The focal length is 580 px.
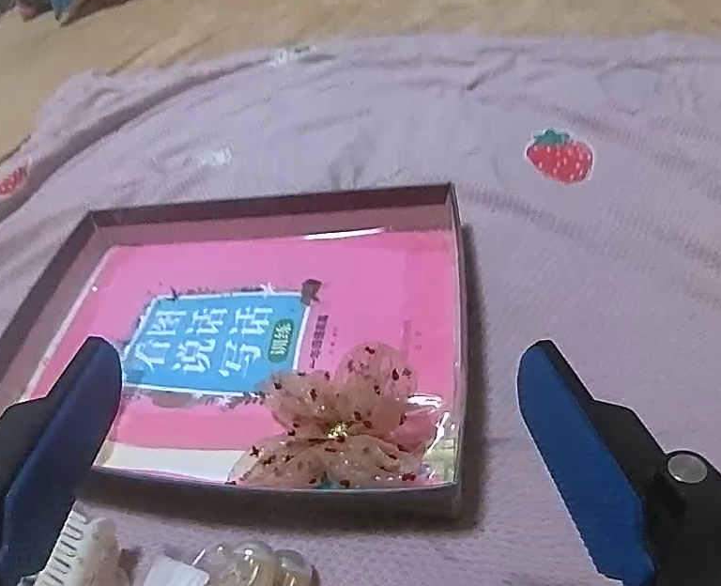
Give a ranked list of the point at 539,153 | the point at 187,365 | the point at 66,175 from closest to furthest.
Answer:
the point at 187,365
the point at 539,153
the point at 66,175

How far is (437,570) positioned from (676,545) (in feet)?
0.68

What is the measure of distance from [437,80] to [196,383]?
1.290 ft

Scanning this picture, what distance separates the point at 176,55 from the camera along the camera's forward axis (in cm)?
78.5

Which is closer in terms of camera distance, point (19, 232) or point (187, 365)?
point (187, 365)

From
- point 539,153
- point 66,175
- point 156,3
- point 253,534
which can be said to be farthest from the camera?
point 156,3

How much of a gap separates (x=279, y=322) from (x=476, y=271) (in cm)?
13.2

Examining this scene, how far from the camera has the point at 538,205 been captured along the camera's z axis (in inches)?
16.03

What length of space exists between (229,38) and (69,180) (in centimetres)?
38.8

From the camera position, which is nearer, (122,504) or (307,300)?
(122,504)

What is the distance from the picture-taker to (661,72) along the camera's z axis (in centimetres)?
51.0

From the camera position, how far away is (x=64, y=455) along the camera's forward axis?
8.8 cm

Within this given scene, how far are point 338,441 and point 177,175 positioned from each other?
336 mm

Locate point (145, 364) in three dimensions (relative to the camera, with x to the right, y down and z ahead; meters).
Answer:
(-0.140, 0.051, 0.362)

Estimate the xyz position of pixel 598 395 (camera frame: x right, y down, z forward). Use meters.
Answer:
(0.129, 0.060, 0.294)

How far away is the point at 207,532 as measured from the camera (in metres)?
0.28

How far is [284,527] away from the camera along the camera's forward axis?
27.4 centimetres

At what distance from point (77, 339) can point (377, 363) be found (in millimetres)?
239

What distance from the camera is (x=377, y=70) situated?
0.60 m

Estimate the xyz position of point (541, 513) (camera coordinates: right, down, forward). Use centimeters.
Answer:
(8.8, 11.0, 25.8)

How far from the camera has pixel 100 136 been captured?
59.8 cm

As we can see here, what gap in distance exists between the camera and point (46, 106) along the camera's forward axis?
0.70 metres

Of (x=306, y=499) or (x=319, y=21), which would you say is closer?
(x=306, y=499)
